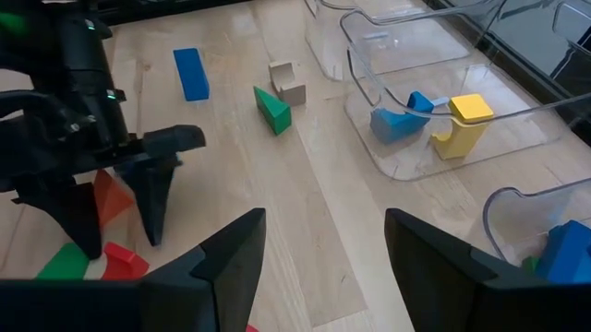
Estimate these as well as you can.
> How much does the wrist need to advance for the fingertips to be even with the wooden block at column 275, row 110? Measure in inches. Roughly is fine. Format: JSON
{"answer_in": 10}
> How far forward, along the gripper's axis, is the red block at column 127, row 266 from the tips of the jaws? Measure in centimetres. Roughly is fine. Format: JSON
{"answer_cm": 11}
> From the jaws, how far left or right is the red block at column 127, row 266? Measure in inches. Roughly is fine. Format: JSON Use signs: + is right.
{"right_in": -6}
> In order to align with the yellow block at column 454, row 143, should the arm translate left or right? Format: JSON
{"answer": "right"}
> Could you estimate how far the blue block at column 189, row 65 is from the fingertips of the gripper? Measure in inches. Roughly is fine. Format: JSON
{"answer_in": 13}
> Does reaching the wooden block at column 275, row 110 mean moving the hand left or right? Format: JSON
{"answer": "left"}
